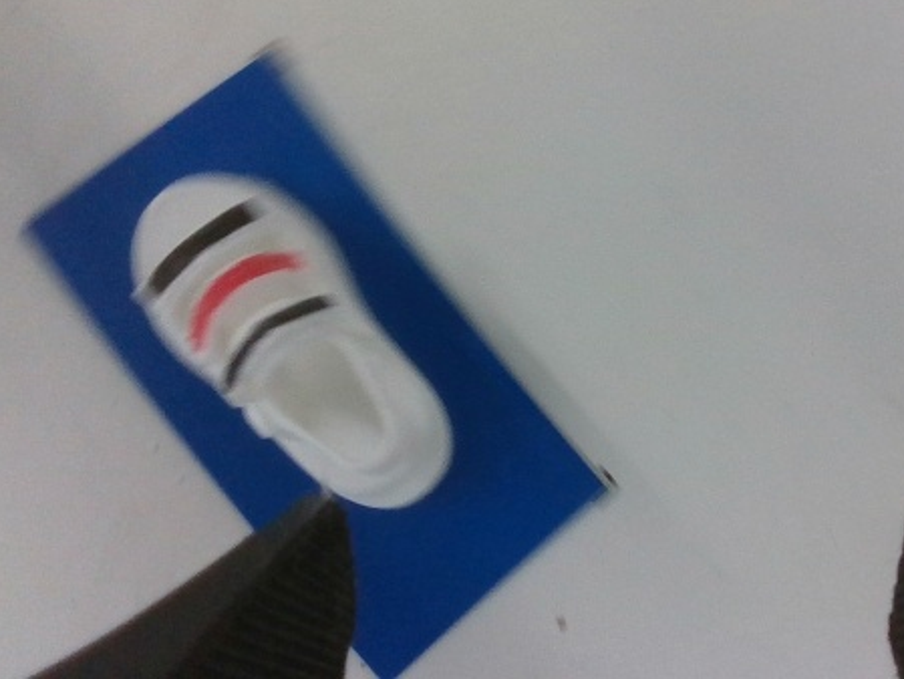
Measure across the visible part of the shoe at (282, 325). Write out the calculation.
Real size ≈ 13.2 cm
Opposite edges: (156, 198), (437, 480)
Apparent size = √((437 - 156)² + (480 - 198)²) = 398 px
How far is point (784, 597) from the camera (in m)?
0.309
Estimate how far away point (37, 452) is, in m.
0.299
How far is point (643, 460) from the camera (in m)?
0.311
